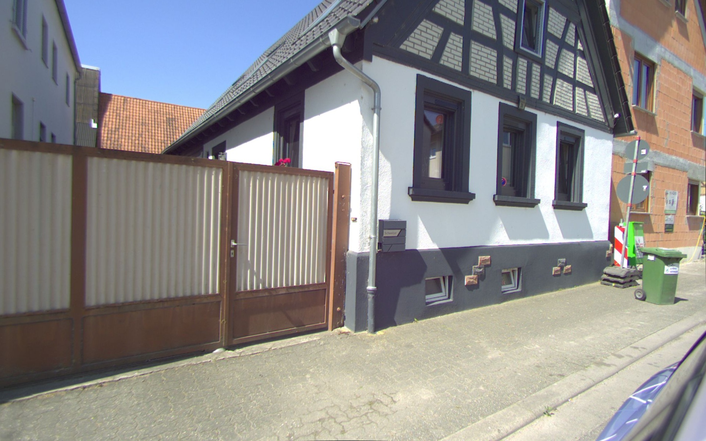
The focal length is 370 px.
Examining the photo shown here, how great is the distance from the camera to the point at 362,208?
433cm

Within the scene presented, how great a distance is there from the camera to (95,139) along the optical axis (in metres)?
23.6

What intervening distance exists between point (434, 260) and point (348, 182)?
63.7 inches

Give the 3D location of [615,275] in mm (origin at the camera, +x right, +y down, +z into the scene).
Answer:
(5497, 1166, 7516)

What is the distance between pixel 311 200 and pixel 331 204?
28 centimetres

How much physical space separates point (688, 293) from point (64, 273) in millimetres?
9870

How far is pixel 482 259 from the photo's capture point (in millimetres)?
5529

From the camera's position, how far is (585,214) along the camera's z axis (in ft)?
24.6

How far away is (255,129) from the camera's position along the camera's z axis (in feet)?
23.3

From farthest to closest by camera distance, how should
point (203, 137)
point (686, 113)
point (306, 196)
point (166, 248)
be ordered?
point (686, 113)
point (203, 137)
point (306, 196)
point (166, 248)

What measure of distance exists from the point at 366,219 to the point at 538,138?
3.96 m

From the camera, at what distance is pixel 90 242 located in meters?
3.03

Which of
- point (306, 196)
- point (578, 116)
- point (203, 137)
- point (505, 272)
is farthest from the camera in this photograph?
point (203, 137)

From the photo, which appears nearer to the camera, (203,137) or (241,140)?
(241,140)

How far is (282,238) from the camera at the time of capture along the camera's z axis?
4008 millimetres

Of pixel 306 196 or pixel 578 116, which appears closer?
pixel 306 196

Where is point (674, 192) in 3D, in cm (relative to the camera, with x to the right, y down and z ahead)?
(1009, -71, 1130)

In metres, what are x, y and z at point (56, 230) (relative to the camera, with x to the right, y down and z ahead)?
(-2.31, 0.11, 2.89)

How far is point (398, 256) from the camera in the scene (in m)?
4.56

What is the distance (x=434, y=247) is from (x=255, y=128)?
418 cm

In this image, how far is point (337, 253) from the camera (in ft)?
14.1

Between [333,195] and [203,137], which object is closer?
[333,195]

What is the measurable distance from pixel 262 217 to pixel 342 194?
983mm
